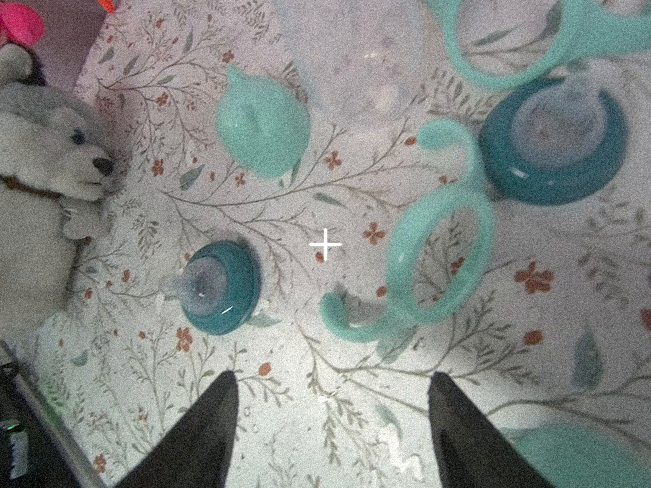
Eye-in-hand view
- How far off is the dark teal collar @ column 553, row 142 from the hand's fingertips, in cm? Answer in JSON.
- {"estimate_cm": 14.9}
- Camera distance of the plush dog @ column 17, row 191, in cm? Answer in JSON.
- {"estimate_cm": 25.9}
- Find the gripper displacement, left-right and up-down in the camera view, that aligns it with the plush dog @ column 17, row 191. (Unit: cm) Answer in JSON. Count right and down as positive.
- {"right_cm": -29.0, "down_cm": 0.0}
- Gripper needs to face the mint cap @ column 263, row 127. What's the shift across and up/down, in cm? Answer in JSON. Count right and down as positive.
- {"right_cm": -5.0, "down_cm": -5.8}
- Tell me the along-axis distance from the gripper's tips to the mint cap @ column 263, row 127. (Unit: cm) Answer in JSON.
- {"estimate_cm": 14.2}
